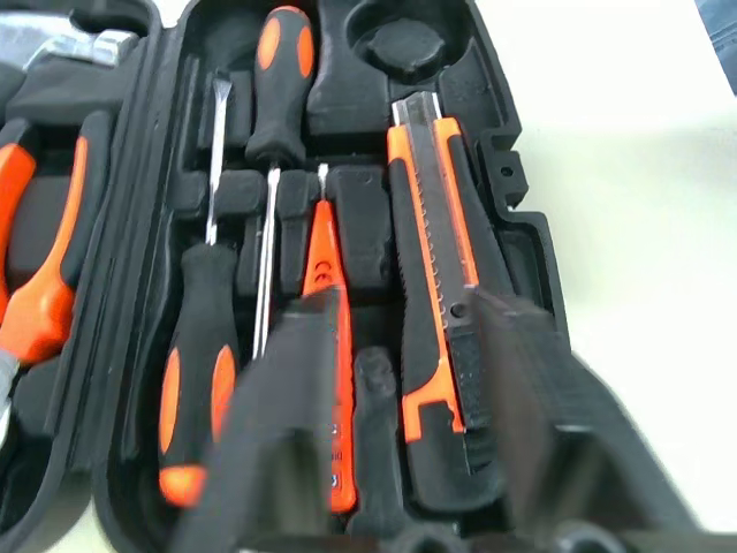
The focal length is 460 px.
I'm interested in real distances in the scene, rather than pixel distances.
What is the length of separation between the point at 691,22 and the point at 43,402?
0.363 m

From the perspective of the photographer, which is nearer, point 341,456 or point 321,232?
point 341,456

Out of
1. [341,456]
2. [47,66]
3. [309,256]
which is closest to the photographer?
[341,456]

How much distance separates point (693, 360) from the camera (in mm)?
171

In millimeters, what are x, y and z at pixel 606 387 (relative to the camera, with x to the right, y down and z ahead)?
(37, 17, 70)

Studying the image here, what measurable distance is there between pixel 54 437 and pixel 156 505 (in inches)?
1.40

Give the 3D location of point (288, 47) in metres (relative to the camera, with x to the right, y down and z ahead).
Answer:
(-0.036, -0.104, 0.202)

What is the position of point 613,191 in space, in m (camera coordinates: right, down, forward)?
(0.114, -0.041, 0.209)

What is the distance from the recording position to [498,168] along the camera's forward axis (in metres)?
0.169

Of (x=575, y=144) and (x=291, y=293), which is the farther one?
(x=575, y=144)

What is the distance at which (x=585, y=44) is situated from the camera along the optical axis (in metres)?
0.254

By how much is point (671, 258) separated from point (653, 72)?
11.8cm

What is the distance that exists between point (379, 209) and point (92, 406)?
0.114 m

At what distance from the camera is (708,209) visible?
20.3cm

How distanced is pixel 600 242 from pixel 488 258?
77 millimetres

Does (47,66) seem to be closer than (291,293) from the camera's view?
No

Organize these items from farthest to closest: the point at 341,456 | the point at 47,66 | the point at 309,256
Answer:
the point at 47,66 → the point at 309,256 → the point at 341,456

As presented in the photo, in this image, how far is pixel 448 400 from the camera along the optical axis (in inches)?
5.26

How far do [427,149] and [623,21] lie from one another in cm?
18.3

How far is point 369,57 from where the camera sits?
21.2 centimetres

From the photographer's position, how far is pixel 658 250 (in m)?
0.194

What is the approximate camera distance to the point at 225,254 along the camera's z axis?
0.164m

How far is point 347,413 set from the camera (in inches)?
5.51
